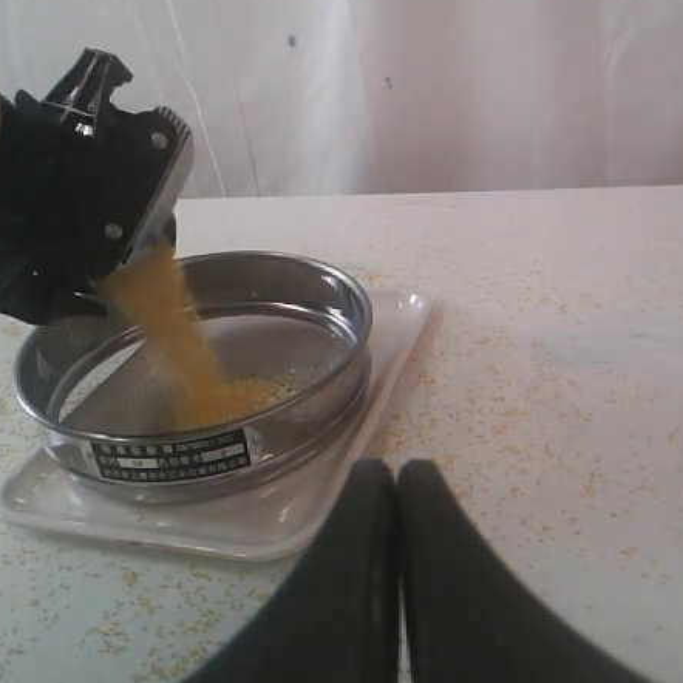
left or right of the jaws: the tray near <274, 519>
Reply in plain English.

Relative to the end effector, the tray near <274, 519> falls on the left.

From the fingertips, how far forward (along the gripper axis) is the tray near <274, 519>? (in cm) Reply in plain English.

Looking down the gripper's axis, the fingertips are behind the tray near <274, 519> by 21.9 cm.

